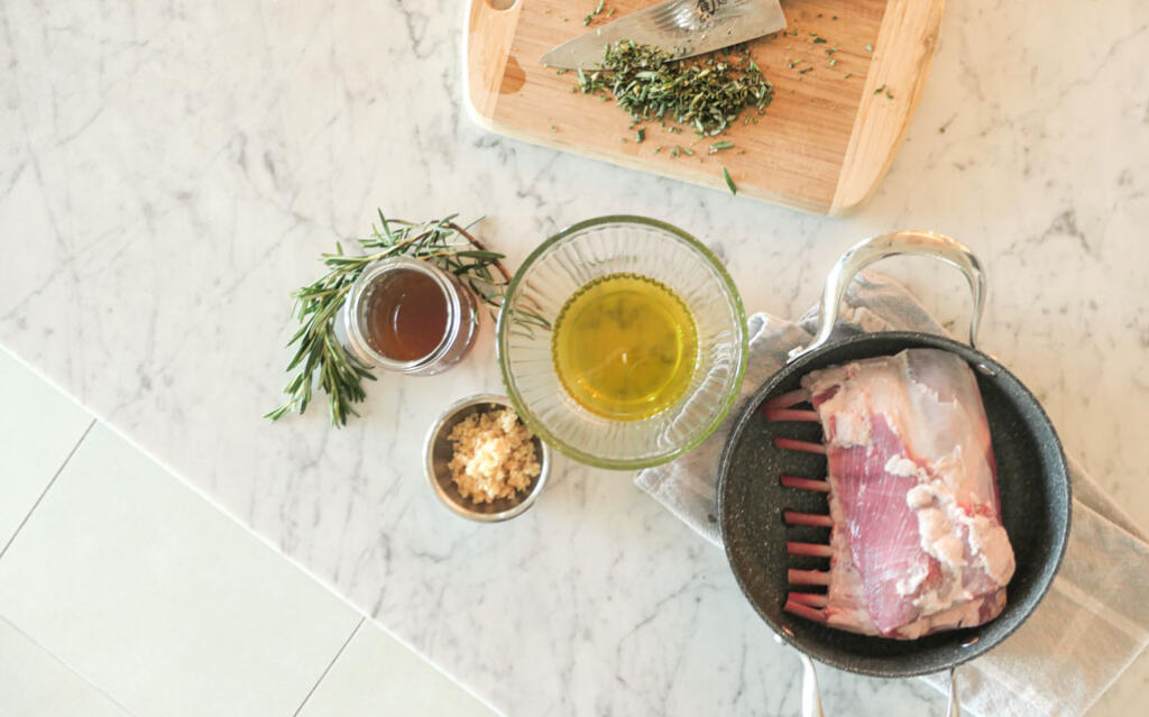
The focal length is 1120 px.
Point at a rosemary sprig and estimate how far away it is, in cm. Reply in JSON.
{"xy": [340, 279], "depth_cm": 80.0}
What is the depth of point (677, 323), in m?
0.756
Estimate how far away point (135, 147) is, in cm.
85.1
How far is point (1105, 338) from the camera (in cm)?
80.1
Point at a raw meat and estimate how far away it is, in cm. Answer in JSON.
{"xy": [910, 495], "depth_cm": 71.3}
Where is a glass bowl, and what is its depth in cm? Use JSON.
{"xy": [575, 274], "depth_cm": 76.1}
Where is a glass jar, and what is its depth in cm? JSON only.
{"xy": [407, 316], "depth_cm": 77.5}
